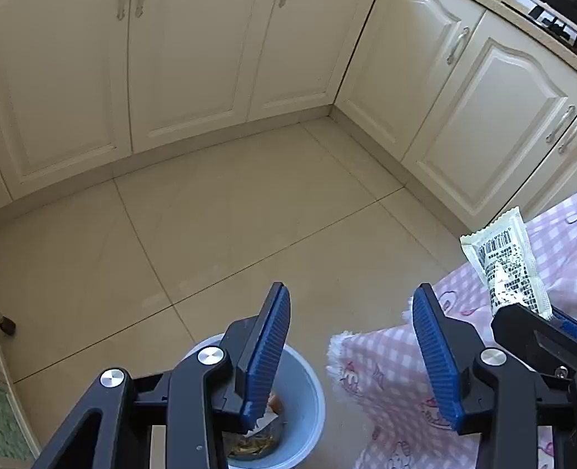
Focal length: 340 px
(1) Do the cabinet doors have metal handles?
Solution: Yes, the cabinet doors have metal handles.
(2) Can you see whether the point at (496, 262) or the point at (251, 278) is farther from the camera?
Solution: The point at (251, 278)
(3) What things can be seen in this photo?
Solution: There are cream cabinets, a tiled floor, a round bin with some rubbish, a checked cloth, a small packet and black and blue gripper fingers.
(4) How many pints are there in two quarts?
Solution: Four pints
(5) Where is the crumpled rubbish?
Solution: In the round bin
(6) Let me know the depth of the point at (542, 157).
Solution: 77.7 cm
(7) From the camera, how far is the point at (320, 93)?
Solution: 128.2 cm
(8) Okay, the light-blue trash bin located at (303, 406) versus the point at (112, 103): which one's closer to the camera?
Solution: The light-blue trash bin located at (303, 406)
